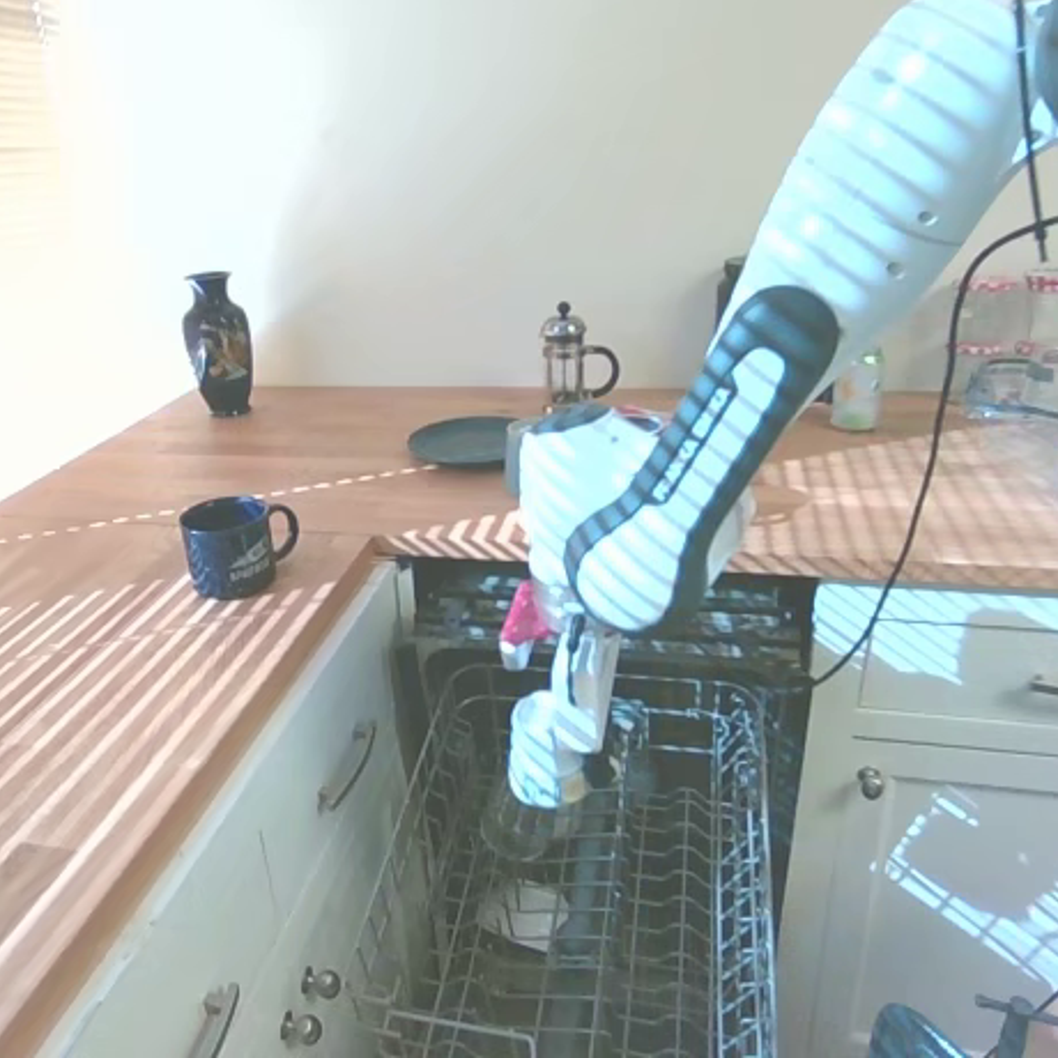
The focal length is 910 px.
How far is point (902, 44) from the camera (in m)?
0.484
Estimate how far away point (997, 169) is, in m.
0.492
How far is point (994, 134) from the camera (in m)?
0.482
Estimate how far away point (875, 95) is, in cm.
49.3
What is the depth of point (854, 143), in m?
0.502
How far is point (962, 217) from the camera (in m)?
0.509
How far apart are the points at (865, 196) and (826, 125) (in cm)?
5.0
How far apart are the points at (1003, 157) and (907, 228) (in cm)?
5.7
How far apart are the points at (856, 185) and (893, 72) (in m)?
0.058
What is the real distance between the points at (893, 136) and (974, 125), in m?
0.038
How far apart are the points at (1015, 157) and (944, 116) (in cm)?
4.7
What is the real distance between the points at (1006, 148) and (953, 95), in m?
0.044
